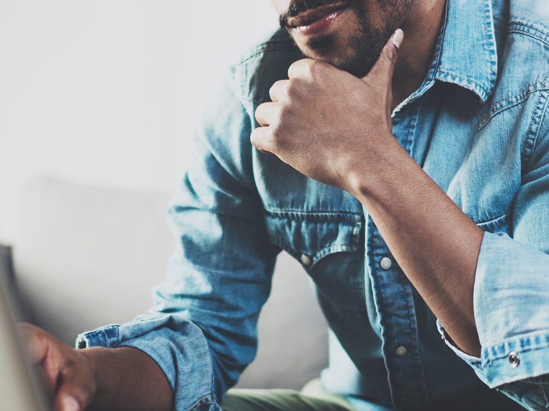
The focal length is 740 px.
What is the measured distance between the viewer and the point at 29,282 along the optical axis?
1514mm

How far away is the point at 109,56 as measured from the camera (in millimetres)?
2350

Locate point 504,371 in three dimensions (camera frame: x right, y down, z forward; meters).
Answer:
(0.21, 0.15, 0.68)

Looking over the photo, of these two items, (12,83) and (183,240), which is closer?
(183,240)

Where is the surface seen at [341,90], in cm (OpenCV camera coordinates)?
(7, -12, 81)

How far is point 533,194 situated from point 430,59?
286 mm

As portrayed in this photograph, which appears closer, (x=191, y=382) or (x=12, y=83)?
(x=191, y=382)

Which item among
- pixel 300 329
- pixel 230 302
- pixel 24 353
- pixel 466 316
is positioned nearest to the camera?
pixel 24 353

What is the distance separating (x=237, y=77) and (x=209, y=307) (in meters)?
0.32

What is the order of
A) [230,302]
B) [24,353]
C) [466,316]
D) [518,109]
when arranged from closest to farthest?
[24,353]
[466,316]
[518,109]
[230,302]

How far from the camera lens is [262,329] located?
1427 mm

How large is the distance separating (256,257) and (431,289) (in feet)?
1.30

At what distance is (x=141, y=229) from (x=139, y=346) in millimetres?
702

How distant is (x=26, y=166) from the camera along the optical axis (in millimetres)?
2372

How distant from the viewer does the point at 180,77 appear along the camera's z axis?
7.66 feet

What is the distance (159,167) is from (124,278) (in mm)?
919

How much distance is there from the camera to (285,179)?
1.01 metres

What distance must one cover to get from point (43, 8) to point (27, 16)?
0.19ft

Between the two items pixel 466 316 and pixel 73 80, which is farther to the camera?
pixel 73 80

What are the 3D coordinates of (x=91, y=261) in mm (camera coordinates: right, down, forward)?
(-373, 114, 1504)

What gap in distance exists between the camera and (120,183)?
7.74 feet

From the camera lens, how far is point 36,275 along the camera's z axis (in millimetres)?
1513

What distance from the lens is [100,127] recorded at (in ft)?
7.75
